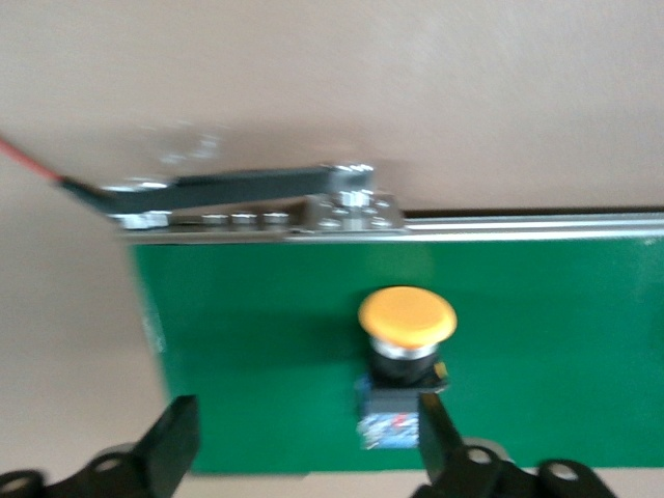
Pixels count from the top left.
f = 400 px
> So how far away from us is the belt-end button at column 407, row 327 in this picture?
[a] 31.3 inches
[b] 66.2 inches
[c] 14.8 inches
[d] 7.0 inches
[d] 7.0 inches
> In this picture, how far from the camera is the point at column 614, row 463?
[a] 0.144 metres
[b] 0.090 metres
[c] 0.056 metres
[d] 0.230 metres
[d] 0.230 metres
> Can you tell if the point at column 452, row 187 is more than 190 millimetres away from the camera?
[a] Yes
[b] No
[a] Yes
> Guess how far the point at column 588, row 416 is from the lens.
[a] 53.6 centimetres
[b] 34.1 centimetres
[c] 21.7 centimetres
[c] 21.7 centimetres
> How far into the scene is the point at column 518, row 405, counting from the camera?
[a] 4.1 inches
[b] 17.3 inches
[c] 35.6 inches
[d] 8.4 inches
[d] 8.4 inches
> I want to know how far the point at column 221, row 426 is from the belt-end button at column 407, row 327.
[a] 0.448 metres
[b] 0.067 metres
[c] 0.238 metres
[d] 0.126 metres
[d] 0.126 metres
